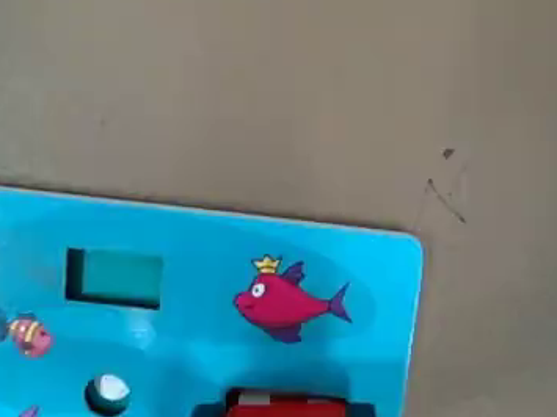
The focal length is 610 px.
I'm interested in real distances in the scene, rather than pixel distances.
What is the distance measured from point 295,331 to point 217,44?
0.083 m

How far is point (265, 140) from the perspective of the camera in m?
0.170

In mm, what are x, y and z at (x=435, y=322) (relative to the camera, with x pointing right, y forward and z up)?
(46, 174, -33)

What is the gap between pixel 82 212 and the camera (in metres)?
0.174

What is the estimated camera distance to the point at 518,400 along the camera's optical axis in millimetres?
176

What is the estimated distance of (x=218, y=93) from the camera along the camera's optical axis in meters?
0.170

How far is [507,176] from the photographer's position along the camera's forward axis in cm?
16.8

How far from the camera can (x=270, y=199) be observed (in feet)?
0.566

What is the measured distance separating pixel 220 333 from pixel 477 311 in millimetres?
75

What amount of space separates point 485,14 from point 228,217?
0.295 feet

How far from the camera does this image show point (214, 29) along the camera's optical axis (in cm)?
16.7

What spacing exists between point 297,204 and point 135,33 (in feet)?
0.210

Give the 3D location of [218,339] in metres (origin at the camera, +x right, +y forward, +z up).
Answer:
(-0.017, 0.176, -0.038)

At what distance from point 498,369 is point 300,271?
66mm

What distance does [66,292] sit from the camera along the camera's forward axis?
17.8 centimetres

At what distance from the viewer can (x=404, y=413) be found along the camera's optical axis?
0.178 meters

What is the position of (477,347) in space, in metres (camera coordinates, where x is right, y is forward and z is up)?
(0.059, 0.174, -0.041)

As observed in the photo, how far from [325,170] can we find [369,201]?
0.60 inches
